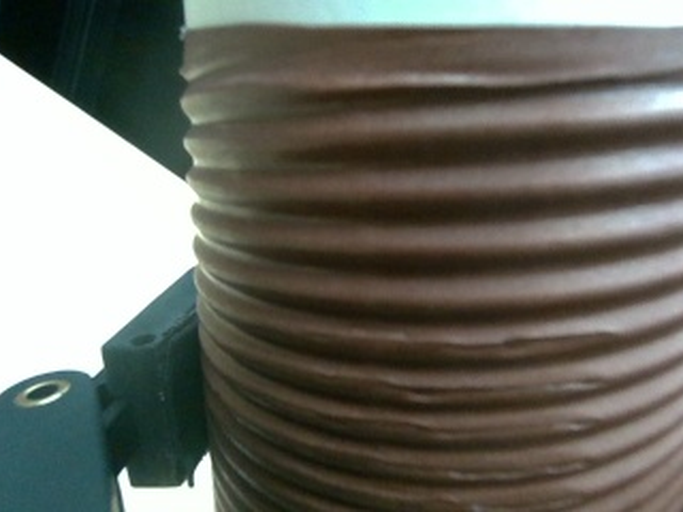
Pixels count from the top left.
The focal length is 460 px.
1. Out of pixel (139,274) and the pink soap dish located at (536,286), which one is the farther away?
pink soap dish not visible
